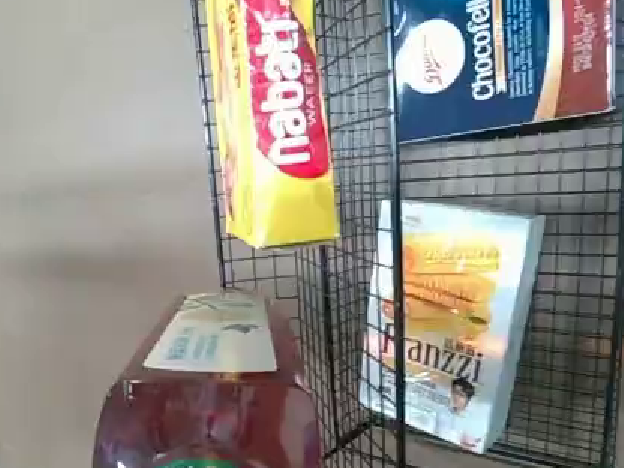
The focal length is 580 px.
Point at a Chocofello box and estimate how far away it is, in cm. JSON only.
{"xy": [504, 32], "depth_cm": 30.8}
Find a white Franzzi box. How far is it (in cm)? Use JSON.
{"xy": [470, 258], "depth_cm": 36.0}
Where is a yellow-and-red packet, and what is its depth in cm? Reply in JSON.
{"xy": [273, 134], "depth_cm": 23.0}
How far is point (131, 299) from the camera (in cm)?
68.1
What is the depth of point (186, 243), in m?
0.60
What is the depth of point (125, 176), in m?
0.64
